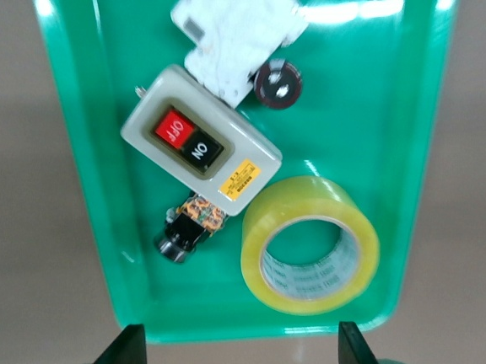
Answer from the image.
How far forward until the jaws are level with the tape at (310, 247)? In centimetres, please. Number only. 15.1
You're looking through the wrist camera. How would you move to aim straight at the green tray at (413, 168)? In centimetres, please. 12.8 right and 8.3 up
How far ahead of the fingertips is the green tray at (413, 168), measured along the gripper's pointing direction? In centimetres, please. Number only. 10.1
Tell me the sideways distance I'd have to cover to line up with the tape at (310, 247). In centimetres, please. 5.5 right
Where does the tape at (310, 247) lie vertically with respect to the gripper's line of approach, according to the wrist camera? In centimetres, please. 0.9 up
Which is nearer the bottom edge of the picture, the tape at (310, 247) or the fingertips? the fingertips
